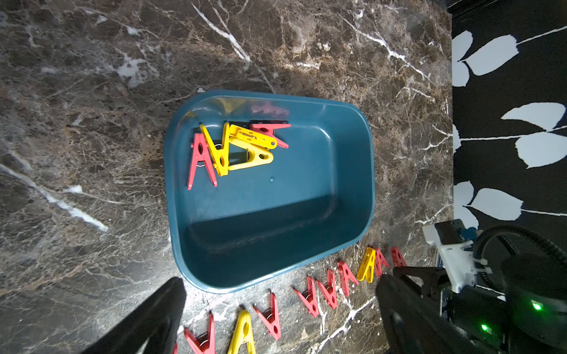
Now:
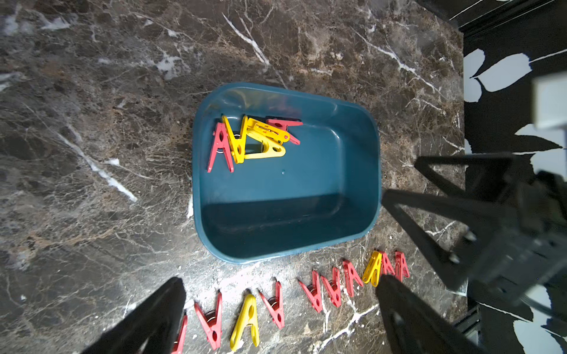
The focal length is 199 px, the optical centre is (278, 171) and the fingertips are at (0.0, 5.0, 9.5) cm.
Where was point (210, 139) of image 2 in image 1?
[188, 152]
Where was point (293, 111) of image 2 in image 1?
[279, 113]
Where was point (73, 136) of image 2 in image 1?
[19, 164]
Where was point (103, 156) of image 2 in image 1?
[61, 184]
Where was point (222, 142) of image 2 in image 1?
[201, 155]
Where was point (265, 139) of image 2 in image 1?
[250, 146]
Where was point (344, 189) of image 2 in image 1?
[336, 190]
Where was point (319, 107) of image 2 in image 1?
[307, 108]
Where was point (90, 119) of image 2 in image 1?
[39, 142]
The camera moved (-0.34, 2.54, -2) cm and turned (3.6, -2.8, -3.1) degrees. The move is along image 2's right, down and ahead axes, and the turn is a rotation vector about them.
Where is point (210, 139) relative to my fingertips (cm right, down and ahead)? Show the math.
In image 1: (188, 152)
Lens distortion: small
Corrected for the turn = (188, 152) rotated by (-3.6, 2.8, 3.1) degrees = (201, 160)
Disparity in y = 160 − 139 = 21 px
Pixels from centre = 160 − 171 = -11 px
Depth = (focal length × move down − pixels from centre × move ahead) ÷ disparity = (199 × 2.54 − (-11) × (-2)) ÷ 21 = (505.46 − 22) ÷ 21 = 483.46 ÷ 21 = 23.0 cm
Right of the camera ≈ -7.8 cm
Down from the camera ≈ -3.5 cm
From the fingertips = (right, down, depth) − fingertips = (-7.8, -3.5, 23.0) − (0.0, 5.0, 9.5) = (-7.8, -8.5, 13.5) cm
Between the fingers? no
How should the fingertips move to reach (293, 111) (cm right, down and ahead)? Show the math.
In image 1: (279, 113)
Lens distortion: small
Corrected for the turn = (279, 113) rotated by (-3.6, 2.8, 3.1) degrees = (291, 127)
Disparity in y = 127 − 111 = 16 px
Pixels from centre = 127 − 171 = -44 px
Depth = (focal length × move down − pixels from centre × move ahead) ÷ disparity = (199 × 2.54 − (-44) × (-2)) ÷ 16 = (505.46 − 88) ÷ 16 = 417.46 ÷ 16 = 26.1 cm
Right of the camera ≈ 1.9 cm
Down from the camera ≈ -7.5 cm
From the fingertips = (right, down, depth) − fingertips = (1.9, -7.5, 26.1) − (0.0, 5.0, 9.5) = (1.9, -12.5, 16.6) cm
Between the fingers? no
